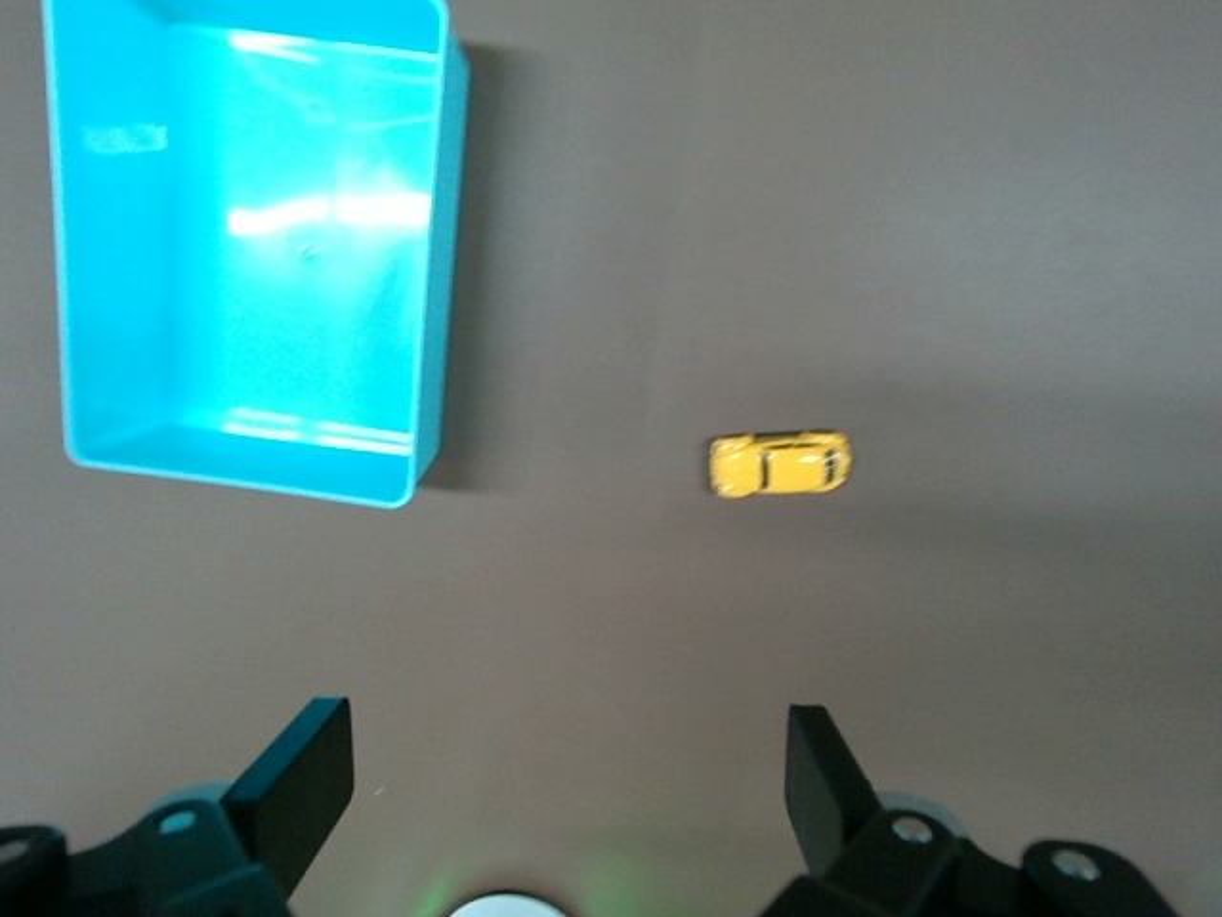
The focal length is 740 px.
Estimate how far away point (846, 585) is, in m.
0.614
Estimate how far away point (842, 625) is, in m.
0.622
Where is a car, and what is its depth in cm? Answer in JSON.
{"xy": [812, 459], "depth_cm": 56.2}
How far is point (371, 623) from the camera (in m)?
0.635
